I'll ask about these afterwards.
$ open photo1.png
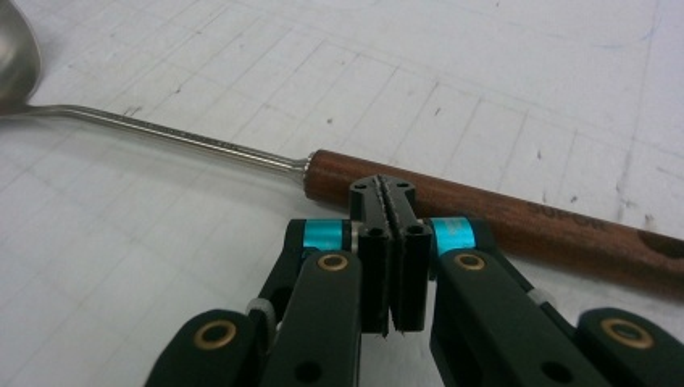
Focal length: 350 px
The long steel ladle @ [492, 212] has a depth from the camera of ten centimetres.
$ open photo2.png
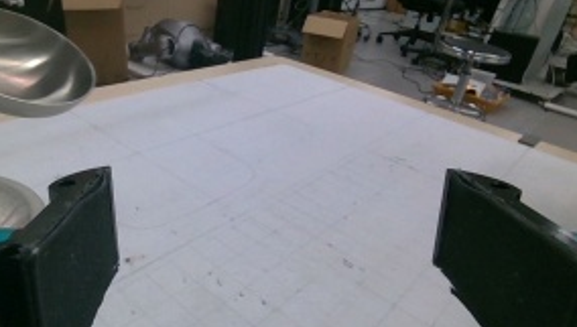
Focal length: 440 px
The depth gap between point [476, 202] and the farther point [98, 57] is two hundred nine centimetres.
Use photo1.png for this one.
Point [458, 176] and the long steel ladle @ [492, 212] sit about three centimetres from each other.
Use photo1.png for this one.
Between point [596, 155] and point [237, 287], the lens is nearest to point [237, 287].
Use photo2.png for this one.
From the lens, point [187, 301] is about twenty-five centimetres away.
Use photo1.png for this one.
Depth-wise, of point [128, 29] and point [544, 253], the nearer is point [544, 253].
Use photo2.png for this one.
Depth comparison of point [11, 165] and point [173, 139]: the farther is point [173, 139].
